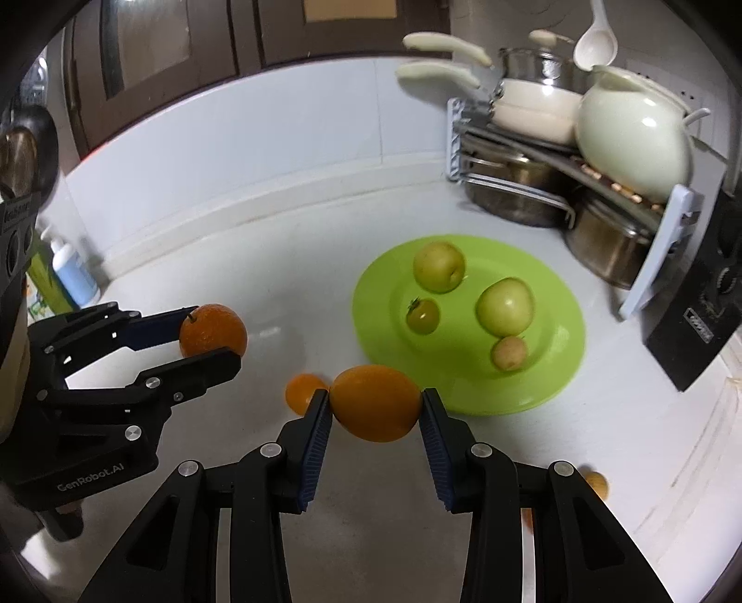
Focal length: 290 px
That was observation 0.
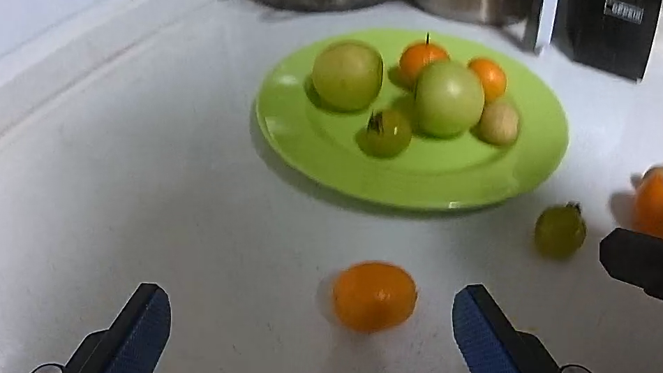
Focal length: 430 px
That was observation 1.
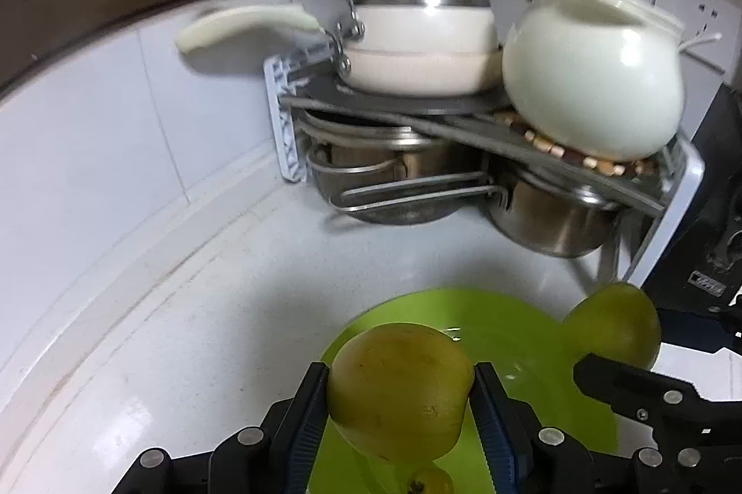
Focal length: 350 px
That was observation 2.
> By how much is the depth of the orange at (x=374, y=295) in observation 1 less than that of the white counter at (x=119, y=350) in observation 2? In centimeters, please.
8.1 cm
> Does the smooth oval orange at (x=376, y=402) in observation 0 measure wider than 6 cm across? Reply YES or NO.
NO
